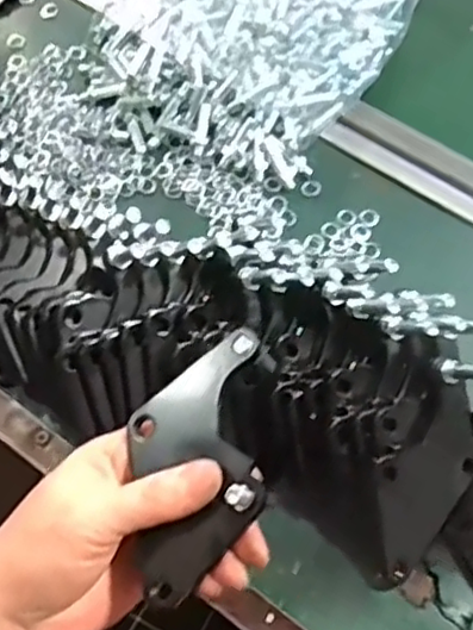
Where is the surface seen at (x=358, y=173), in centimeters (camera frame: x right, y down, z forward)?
(8.3, -9.7, 51.5)

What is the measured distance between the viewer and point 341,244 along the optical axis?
0.487 m

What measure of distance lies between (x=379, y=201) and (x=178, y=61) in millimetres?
175

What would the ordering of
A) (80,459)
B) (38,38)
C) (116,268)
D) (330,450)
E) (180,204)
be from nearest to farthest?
(80,459) → (330,450) → (116,268) → (180,204) → (38,38)

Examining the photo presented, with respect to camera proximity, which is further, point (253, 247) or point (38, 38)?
point (38, 38)

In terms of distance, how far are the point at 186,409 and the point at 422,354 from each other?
0.153 meters

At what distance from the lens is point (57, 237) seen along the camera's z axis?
0.470 m

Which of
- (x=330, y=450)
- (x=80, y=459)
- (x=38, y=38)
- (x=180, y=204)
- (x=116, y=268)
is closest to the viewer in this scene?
(x=80, y=459)

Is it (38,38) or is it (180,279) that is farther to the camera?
(38,38)

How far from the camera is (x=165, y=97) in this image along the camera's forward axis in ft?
1.748

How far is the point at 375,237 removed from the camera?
489 millimetres

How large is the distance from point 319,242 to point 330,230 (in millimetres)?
11

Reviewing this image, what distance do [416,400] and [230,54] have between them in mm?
281

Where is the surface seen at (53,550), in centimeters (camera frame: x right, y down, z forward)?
(-7.2, 9.2, 29.7)

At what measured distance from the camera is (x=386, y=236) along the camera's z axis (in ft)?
1.608

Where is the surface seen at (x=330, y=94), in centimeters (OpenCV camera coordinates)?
(6.5, -15.3, 52.2)

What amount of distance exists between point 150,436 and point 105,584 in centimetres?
6.5

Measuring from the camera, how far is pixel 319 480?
0.405 metres

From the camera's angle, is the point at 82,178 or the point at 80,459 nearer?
the point at 80,459

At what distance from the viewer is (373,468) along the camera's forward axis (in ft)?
1.253

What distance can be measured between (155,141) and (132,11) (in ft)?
0.359

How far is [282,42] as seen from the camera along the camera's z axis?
0.531 meters

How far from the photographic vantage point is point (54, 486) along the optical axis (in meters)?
0.321
